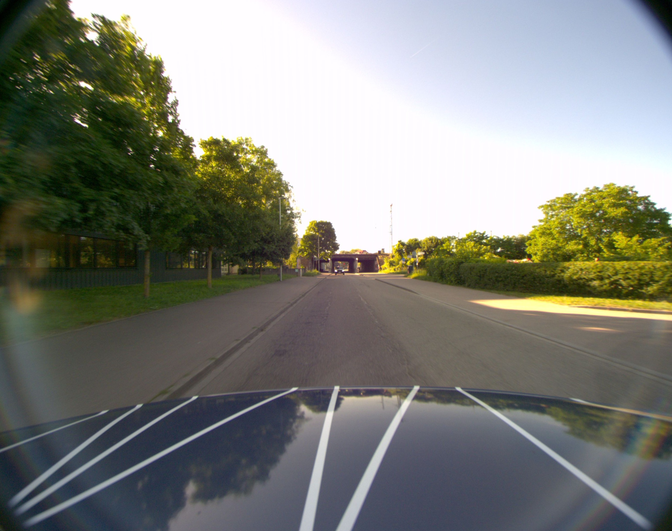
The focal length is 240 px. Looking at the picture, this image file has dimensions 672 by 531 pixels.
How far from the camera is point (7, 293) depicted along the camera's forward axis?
8.89 metres

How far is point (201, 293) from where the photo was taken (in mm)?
11515

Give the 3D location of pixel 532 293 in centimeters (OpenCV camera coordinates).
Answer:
(1046, 135, 1263)

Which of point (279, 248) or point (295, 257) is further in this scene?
point (295, 257)

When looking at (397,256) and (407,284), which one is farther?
(397,256)

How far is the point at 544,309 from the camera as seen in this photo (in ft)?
30.8

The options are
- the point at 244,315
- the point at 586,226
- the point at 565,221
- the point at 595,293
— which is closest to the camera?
the point at 244,315

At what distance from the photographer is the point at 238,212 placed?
13.2 meters

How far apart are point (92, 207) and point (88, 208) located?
15cm

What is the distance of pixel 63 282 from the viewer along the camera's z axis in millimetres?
10730

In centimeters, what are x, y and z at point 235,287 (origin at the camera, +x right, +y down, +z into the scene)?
(-638, 124, 1471)

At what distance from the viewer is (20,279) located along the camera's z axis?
9255mm

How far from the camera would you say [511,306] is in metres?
9.91

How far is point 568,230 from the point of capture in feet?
122

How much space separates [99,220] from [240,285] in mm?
11782

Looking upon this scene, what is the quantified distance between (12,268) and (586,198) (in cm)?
5911

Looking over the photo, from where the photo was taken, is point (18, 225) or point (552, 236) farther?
point (552, 236)

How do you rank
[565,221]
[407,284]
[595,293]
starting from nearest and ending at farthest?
[595,293], [407,284], [565,221]

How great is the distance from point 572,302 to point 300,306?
38.7ft

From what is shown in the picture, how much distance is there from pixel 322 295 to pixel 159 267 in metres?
12.0

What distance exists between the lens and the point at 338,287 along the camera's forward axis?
18.6 meters

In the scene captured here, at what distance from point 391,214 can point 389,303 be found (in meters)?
68.8

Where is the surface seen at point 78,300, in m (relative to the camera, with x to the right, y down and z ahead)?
(-9.40, 1.16, 8.58)
